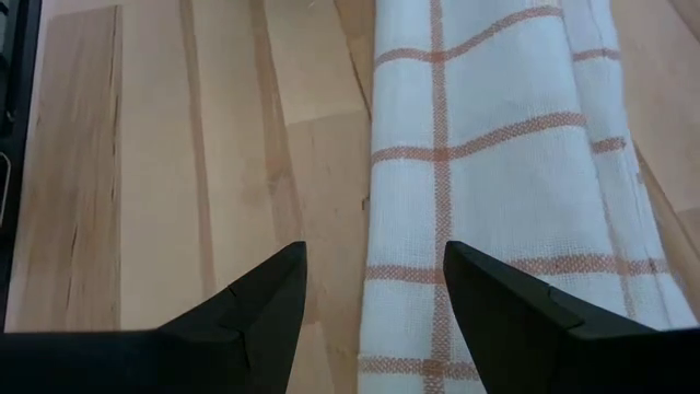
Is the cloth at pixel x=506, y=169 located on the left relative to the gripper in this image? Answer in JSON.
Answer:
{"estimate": false}
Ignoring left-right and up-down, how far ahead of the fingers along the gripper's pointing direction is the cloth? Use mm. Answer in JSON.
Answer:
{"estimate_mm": 63}
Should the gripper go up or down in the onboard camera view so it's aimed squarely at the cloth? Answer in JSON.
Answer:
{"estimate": "up"}
